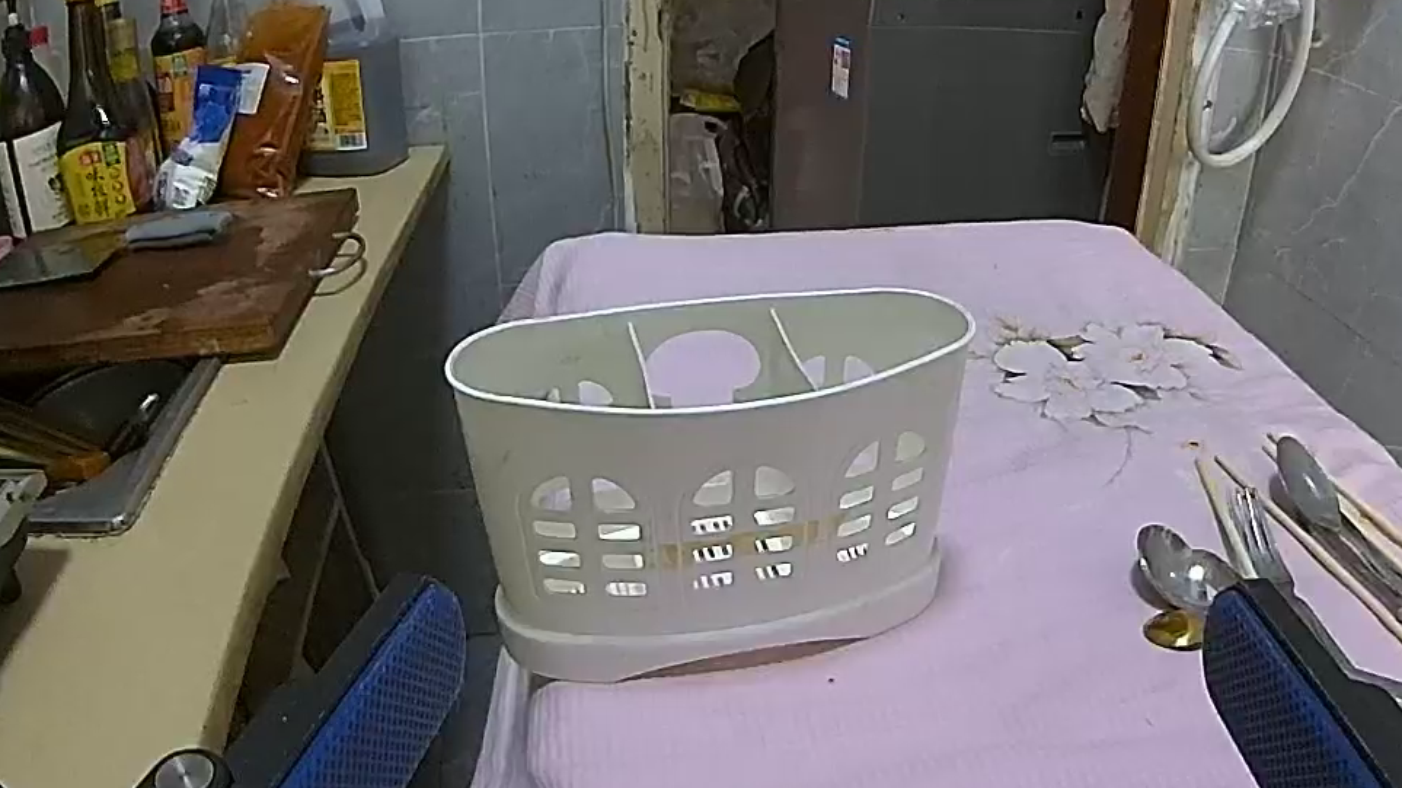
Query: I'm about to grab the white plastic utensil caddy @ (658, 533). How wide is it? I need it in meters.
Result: 0.172 meters
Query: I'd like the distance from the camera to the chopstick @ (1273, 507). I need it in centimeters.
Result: 42.9 centimeters
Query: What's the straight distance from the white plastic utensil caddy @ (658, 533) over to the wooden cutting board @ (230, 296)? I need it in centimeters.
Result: 41.6 centimeters
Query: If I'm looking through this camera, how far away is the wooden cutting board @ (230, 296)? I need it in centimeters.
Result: 50.6 centimeters
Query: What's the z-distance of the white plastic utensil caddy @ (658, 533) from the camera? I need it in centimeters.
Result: 29.6 centimeters
